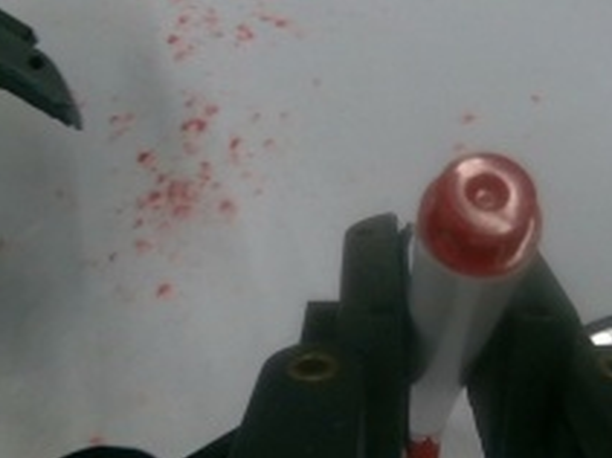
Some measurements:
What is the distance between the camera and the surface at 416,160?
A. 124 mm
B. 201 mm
B
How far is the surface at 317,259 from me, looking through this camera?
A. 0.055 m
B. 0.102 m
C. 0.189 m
C
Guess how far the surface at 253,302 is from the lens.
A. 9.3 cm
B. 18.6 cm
B
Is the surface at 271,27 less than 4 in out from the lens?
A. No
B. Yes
A
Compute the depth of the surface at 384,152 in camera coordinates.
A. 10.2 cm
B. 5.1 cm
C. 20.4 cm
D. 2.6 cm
C
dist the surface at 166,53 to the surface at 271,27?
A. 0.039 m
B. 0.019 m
A
